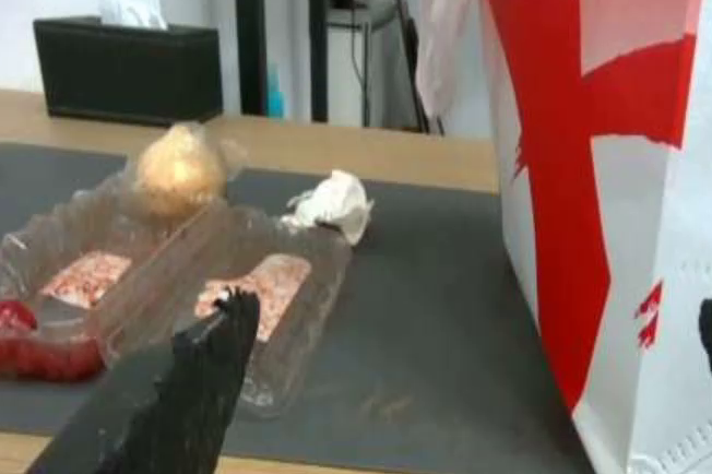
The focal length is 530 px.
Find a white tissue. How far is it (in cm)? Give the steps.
Position in the image: (121, 11)
Edges: (100, 8), (159, 13)
Span in pixels = sqrt((159 - 100)^2 + (13 - 8)^2) = 59 px
Actual span ≈ 8.5 cm
Depth = focal length * actual span / span in pixels = 530 * 8.5 / 59 = 76.4 cm
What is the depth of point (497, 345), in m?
0.379
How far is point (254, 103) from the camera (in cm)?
100.1
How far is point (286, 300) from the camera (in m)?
0.386
